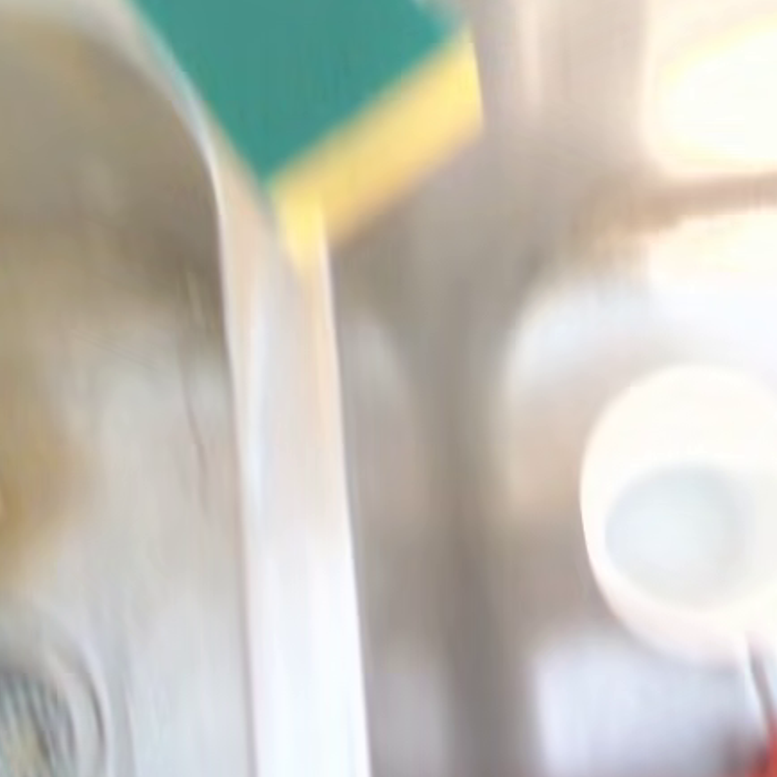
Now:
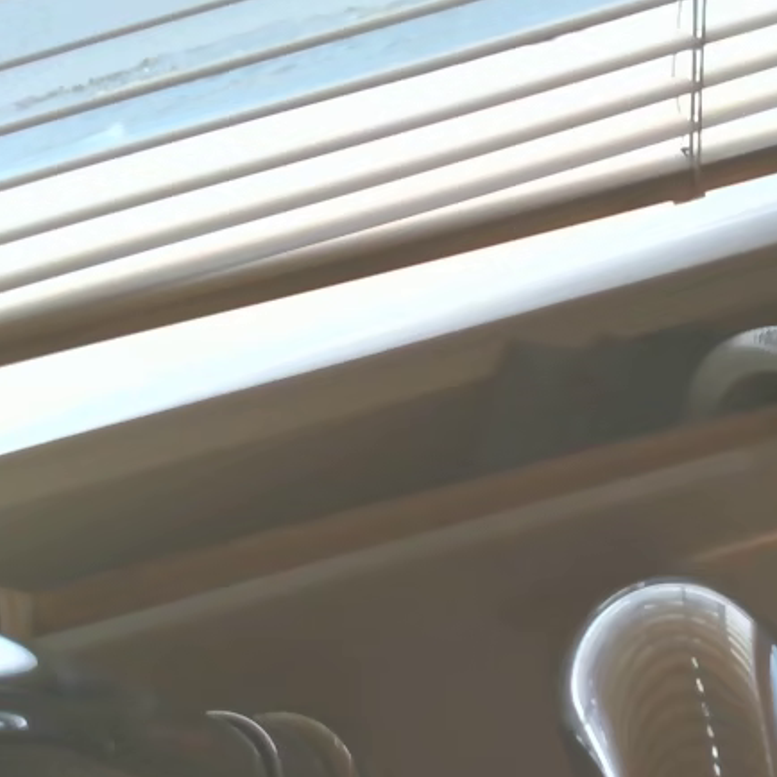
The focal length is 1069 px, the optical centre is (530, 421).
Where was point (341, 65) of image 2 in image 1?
out of view
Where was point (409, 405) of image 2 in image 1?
out of view
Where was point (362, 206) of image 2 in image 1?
out of view
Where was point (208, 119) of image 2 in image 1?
out of view
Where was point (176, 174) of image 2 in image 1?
out of view
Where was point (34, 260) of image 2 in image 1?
out of view
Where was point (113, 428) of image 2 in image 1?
out of view
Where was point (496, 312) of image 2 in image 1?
out of view
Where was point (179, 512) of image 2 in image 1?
out of view
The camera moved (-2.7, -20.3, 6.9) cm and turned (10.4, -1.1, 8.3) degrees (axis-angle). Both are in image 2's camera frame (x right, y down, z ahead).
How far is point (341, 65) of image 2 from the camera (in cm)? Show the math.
Match in image 1: out of view, so can't triangulate
Depth by eye ≈ 39.5 cm
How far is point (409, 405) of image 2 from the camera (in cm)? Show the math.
Match in image 1: out of view, so can't triangulate
Depth by eye ≈ 52.3 cm
